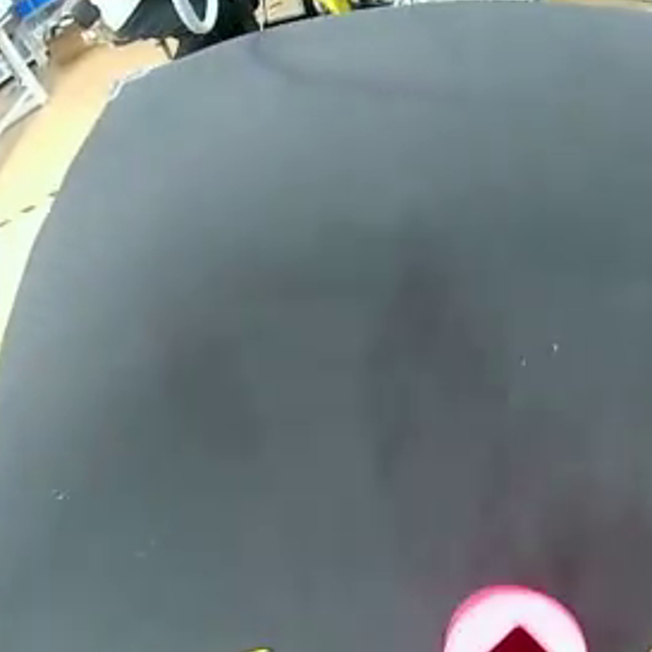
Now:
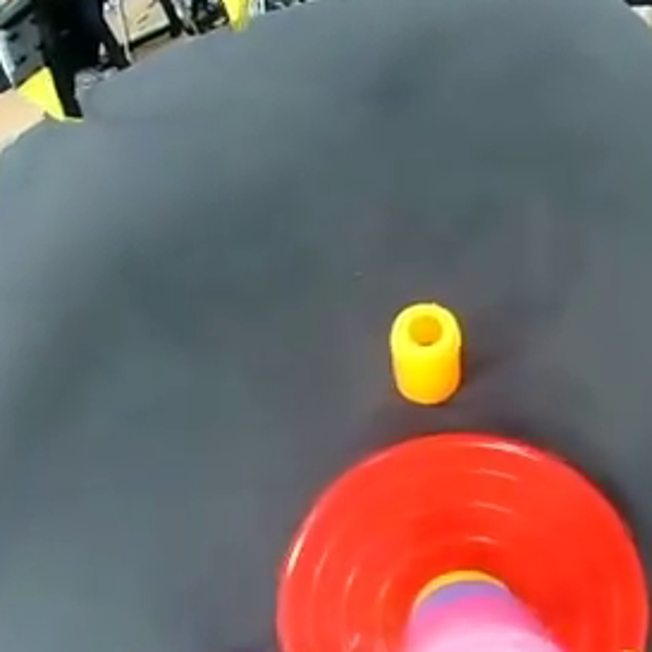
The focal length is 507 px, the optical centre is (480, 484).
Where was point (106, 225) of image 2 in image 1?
[271, 199]
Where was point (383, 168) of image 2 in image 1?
out of view
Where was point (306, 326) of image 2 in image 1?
[632, 466]
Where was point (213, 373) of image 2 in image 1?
[470, 505]
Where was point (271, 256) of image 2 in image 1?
[570, 331]
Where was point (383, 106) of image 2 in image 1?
out of view
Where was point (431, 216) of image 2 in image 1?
out of view
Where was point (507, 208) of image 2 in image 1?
out of view
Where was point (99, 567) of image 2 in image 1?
out of view
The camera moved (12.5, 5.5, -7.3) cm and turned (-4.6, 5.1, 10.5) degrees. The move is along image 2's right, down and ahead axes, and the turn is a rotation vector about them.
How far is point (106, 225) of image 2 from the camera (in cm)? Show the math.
Match in image 1: (271, 199)
Lens distortion: too large to triangulate
Estimated depth ≈ 25.2 cm
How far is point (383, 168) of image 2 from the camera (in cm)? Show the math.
Match in image 1: out of view, so can't triangulate
Estimated depth ≈ 26.1 cm
